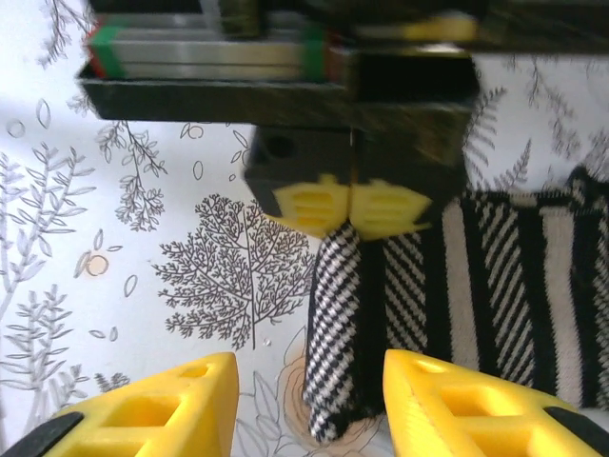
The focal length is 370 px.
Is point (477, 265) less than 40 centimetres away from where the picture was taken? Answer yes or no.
yes
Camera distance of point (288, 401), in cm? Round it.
14 centimetres
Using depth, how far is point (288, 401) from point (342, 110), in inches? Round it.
5 inches
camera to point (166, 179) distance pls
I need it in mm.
148 millimetres
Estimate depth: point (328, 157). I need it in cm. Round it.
8 centimetres
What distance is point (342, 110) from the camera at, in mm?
62 millimetres
